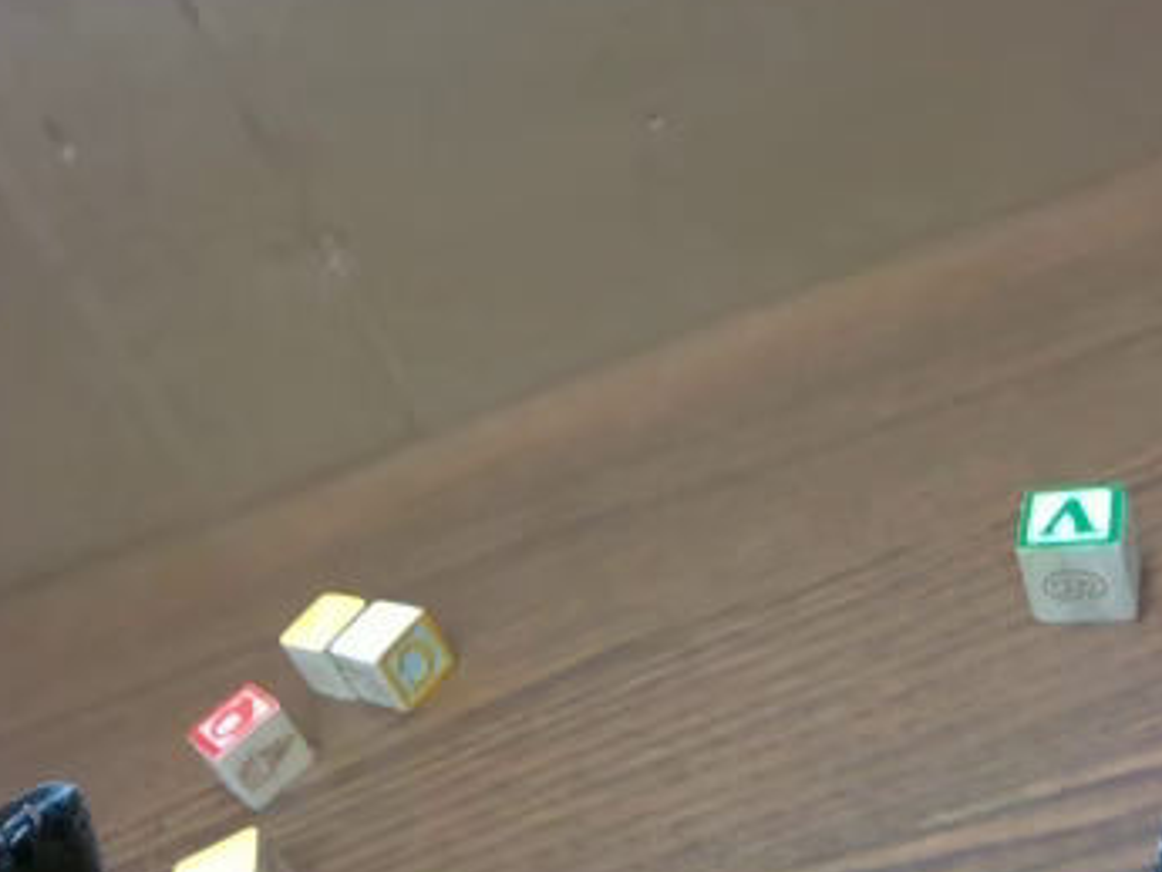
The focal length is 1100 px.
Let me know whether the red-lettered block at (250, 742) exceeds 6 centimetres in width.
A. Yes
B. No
B. No
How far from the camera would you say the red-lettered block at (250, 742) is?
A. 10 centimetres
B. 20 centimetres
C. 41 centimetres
C. 41 centimetres
